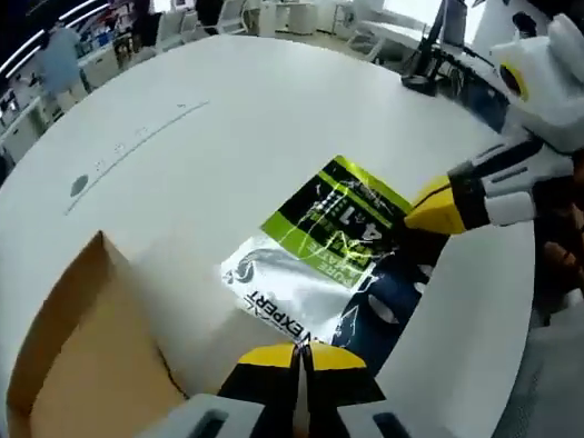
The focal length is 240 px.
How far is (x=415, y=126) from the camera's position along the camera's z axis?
0.331 metres

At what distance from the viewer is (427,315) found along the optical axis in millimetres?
164

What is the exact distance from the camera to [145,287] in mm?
173

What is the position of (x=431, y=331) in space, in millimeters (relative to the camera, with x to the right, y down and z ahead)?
(117, 94, 156)

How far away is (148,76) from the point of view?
465 millimetres

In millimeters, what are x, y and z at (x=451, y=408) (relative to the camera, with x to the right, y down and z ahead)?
(134, 159, 113)

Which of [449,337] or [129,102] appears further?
[129,102]

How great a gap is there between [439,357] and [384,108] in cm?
37.8

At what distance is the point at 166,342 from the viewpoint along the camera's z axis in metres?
0.148

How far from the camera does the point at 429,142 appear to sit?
30.7cm

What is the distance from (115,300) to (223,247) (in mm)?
105

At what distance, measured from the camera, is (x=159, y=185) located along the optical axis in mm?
237

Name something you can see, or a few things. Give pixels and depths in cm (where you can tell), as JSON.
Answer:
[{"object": "open cardboard shoe box", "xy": [81, 356]}, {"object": "soft pouch", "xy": [320, 256], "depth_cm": 15.2}, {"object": "white table", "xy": [192, 145], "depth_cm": 27.6}]

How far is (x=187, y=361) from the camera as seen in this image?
142mm

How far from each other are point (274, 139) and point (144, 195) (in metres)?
0.171

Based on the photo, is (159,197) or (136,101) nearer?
(159,197)

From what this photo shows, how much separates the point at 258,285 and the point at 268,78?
0.410 metres

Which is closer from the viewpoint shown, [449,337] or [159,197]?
[449,337]
